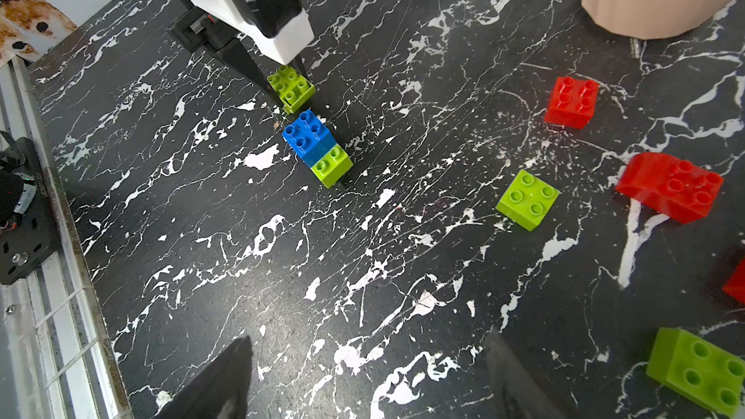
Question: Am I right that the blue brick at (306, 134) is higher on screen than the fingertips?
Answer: Yes.

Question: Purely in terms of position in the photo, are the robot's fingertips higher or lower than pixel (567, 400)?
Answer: Higher.

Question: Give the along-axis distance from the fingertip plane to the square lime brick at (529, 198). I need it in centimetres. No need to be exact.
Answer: 13 centimetres.

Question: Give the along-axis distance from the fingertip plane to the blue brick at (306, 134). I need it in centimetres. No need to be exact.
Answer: 17 centimetres.

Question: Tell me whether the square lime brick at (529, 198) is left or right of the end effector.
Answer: Right.

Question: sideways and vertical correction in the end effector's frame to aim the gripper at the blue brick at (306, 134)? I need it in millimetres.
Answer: Left by 55 millimetres, up by 20 millimetres.

